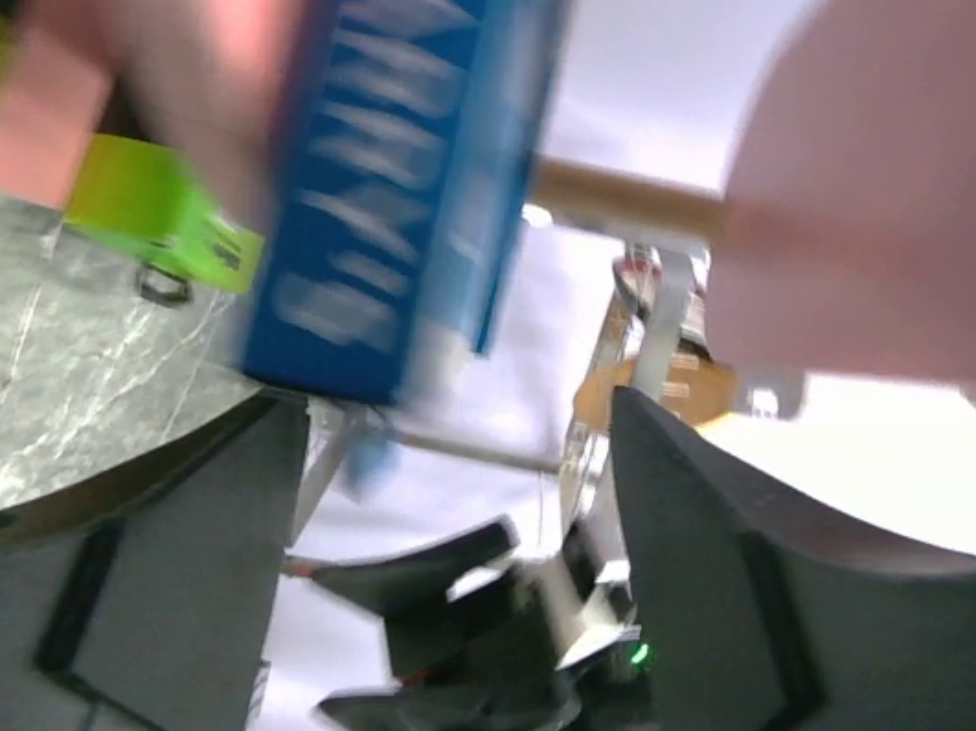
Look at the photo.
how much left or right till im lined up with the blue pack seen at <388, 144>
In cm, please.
Left by 1.2 centimeters.
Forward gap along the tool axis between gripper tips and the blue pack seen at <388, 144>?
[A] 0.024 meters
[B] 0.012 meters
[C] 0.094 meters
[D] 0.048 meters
[A]
